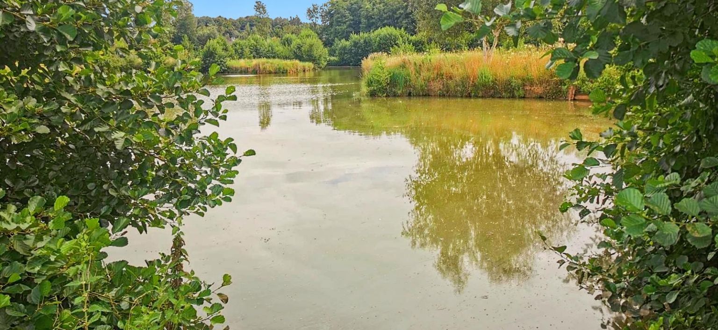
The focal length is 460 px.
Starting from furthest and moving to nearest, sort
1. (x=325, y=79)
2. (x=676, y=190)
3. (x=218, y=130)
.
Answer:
(x=325, y=79) > (x=218, y=130) > (x=676, y=190)

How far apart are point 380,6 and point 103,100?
155ft

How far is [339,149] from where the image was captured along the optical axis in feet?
21.3

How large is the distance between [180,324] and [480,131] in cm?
649

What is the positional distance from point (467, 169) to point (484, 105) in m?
5.38

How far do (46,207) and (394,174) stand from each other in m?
3.95

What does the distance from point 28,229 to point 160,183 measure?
2.11 feet

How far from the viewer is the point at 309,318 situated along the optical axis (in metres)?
2.51

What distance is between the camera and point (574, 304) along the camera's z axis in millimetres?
2539

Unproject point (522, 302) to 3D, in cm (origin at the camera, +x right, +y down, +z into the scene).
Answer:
(91, 76, 256)

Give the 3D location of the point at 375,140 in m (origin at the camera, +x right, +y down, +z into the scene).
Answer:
(0.25, -0.37, 7.01)

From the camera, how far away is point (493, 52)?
42.6ft

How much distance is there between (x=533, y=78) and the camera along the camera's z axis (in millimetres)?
10859

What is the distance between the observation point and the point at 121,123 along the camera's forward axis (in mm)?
1529

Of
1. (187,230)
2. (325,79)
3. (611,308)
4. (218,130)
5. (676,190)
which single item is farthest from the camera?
(325,79)

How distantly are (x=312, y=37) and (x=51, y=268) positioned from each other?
145 feet

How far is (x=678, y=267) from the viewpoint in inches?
49.2

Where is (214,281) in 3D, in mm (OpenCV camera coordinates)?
(-900, 729, 2895)

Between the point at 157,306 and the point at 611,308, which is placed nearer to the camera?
the point at 157,306

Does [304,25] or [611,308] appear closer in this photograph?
[611,308]

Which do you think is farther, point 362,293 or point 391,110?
point 391,110

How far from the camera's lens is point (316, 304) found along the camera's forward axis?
8.66 ft

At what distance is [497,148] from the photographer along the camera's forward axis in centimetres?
614
